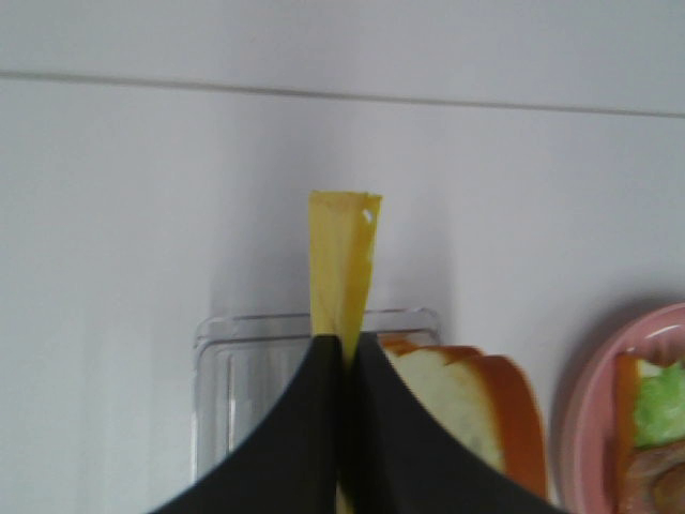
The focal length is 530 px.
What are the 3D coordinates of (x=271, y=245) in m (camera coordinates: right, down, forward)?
(-0.044, 0.008, 0.334)

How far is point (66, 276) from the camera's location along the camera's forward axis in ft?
1.007

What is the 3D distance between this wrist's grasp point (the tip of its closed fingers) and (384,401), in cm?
3.4

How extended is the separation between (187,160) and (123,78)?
63mm

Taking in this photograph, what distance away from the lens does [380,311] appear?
0.341m

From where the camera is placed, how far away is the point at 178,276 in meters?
0.319

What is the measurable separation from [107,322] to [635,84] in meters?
0.404

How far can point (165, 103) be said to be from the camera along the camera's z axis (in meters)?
0.331

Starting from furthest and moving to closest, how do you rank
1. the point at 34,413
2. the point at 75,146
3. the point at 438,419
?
1. the point at 75,146
2. the point at 34,413
3. the point at 438,419

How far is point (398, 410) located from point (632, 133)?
388 millimetres

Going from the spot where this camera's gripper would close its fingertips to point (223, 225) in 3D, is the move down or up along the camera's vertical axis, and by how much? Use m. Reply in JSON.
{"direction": "up", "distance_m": 0.037}

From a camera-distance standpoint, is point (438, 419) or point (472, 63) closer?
point (438, 419)

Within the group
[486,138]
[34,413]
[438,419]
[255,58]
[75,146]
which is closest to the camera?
[438,419]

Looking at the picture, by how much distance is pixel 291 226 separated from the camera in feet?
1.108

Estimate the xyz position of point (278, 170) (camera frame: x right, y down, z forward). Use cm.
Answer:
(-4.0, -4.1, 34.1)

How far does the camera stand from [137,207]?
320 millimetres

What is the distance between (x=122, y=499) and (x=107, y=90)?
0.238 metres

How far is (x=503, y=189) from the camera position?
14.59 inches

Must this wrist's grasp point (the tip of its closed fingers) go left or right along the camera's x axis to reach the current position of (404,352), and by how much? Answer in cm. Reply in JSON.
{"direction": "right", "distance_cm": 3.5}

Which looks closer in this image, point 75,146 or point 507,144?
point 75,146

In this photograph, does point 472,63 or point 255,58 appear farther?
point 472,63

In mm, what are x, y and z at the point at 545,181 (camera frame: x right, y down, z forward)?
(146, -37, 378)

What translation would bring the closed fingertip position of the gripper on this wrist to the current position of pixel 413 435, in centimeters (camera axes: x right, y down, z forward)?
(1.1, -0.2, -4.3)

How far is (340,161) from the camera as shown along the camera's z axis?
35.0 centimetres

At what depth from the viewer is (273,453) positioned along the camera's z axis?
0.239 ft

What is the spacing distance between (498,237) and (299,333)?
15.2 centimetres

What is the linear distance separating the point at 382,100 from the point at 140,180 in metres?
0.166
